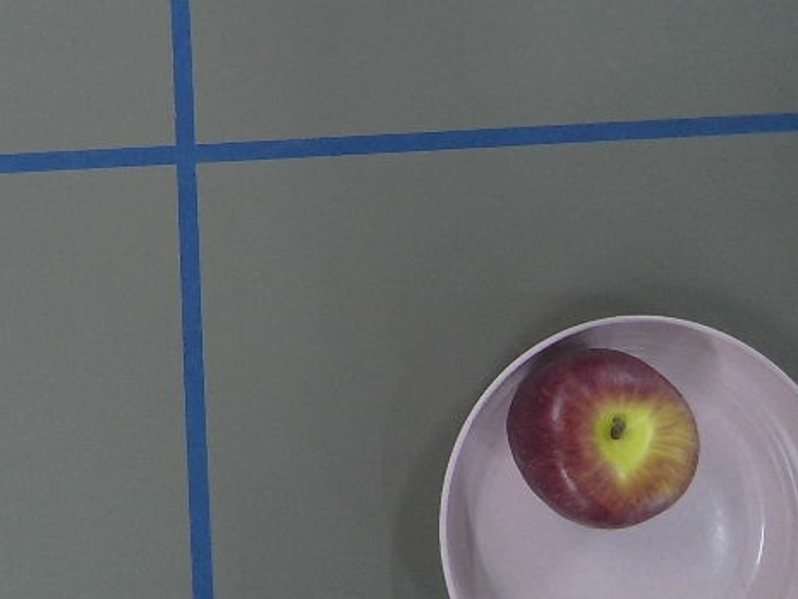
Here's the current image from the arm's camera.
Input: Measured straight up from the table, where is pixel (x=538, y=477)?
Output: Its height is 0.059 metres.
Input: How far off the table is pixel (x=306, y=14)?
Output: Its height is 0.000 metres.
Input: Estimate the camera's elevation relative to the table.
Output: It's 0.419 metres up.
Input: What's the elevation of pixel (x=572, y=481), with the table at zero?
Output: It's 0.072 metres up.
